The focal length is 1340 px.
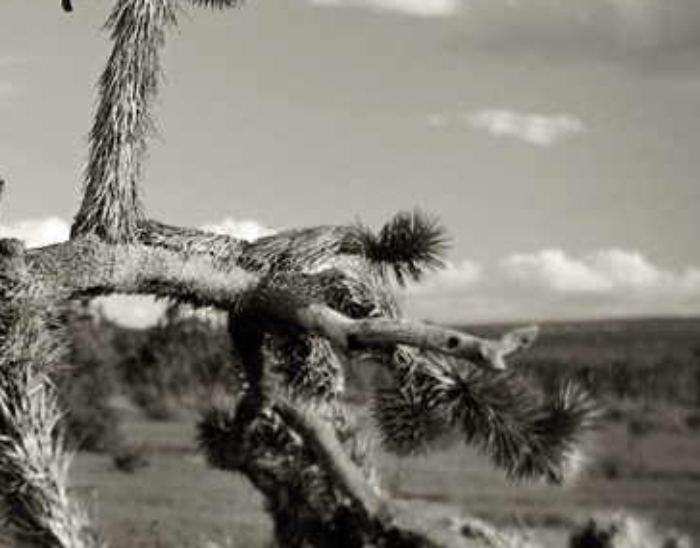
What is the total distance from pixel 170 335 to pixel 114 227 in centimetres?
1688

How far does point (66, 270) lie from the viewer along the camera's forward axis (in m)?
8.99

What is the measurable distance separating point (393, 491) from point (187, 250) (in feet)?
11.1

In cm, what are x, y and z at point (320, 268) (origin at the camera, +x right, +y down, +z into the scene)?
(-22, -4, 988)

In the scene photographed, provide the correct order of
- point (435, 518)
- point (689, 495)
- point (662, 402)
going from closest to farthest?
point (435, 518), point (689, 495), point (662, 402)

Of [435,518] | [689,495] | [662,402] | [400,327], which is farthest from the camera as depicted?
[662,402]

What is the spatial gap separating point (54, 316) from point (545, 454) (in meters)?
3.44

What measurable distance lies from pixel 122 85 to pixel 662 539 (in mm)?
5701

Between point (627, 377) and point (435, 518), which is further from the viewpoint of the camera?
point (627, 377)

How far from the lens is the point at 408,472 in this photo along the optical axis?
64.1 ft

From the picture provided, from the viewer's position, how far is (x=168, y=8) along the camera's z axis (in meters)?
9.31

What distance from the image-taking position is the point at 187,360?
87.6 ft

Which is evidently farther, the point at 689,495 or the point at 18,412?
the point at 689,495

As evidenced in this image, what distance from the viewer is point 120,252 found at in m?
9.13

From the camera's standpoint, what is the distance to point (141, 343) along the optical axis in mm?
26541

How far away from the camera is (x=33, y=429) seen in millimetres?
8956

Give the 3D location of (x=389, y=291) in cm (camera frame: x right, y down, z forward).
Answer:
(29, 13, 1023)

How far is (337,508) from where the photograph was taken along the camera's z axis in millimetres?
10498

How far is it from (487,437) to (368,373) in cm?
169

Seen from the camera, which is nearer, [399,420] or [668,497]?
[399,420]

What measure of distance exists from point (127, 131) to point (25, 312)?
1.42m

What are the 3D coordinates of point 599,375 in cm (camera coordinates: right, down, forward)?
(487, 198, 2716)

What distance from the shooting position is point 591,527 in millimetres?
11180
